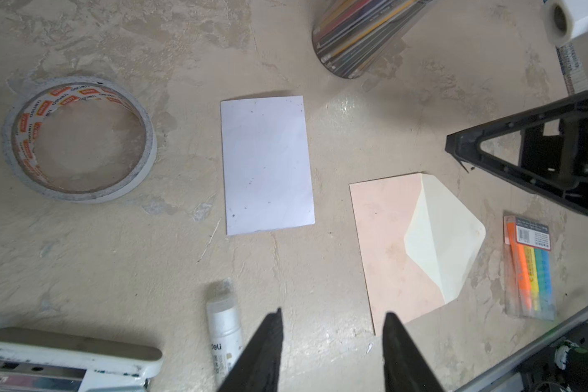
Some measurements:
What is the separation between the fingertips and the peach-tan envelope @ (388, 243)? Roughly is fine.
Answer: The fingertips are 26 centimetres from the peach-tan envelope @ (388, 243).
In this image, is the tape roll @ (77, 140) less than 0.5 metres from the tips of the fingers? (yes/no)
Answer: yes
